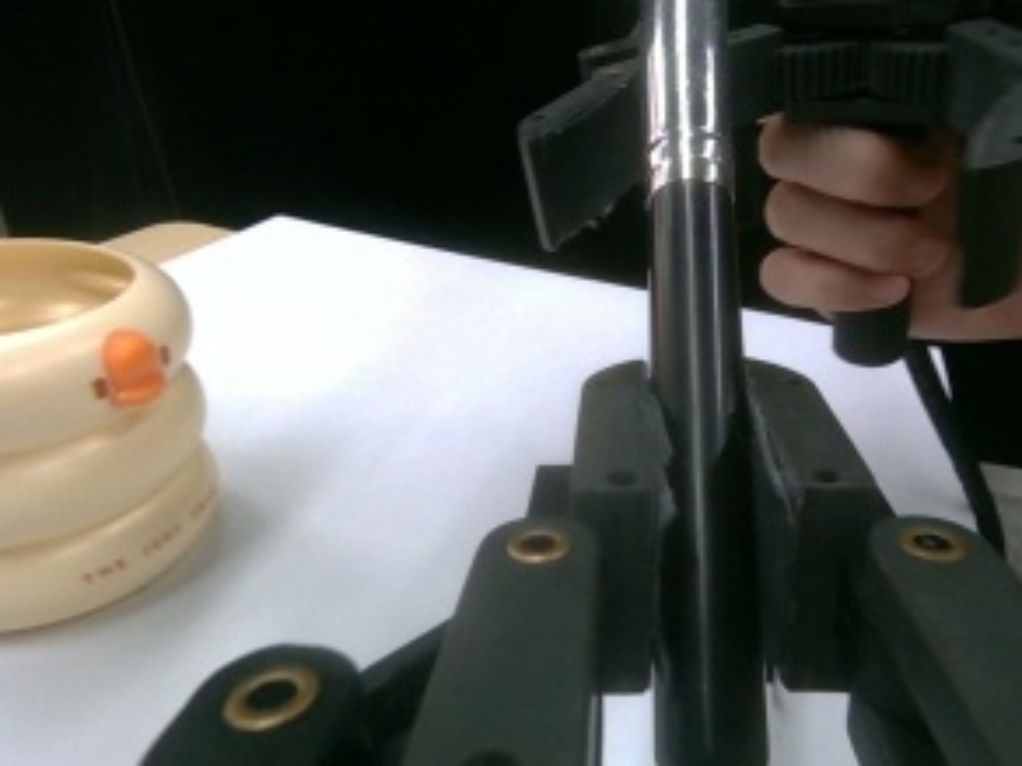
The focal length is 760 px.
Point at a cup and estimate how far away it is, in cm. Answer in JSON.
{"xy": [43, 456], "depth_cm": 21.3}
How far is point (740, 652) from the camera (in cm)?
8.0
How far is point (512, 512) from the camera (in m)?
0.314
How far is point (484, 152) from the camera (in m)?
1.024
